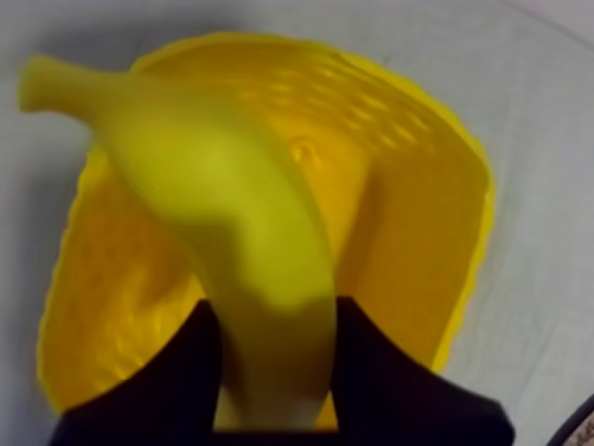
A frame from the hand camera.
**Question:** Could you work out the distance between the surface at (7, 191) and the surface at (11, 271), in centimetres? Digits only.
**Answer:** 6.2

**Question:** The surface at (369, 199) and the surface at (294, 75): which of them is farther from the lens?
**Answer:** surface at (369, 199)

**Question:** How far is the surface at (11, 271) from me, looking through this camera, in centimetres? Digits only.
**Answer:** 30.3

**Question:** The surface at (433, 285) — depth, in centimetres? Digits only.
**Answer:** 21.8

